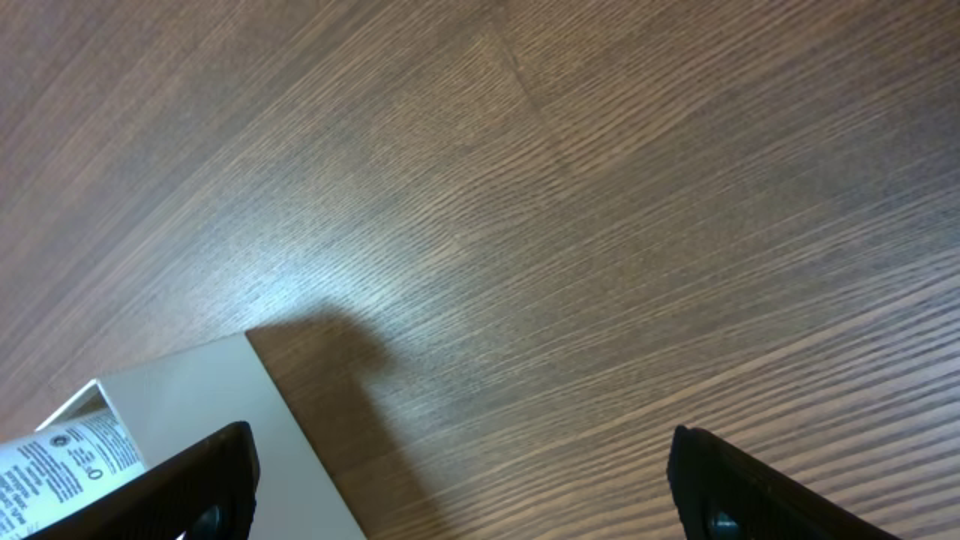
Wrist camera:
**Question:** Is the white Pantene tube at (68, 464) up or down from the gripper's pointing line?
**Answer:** You'd move down.

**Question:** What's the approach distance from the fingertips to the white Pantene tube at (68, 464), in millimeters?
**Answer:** 105 millimeters ahead.

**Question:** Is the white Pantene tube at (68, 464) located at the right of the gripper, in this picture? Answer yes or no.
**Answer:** No

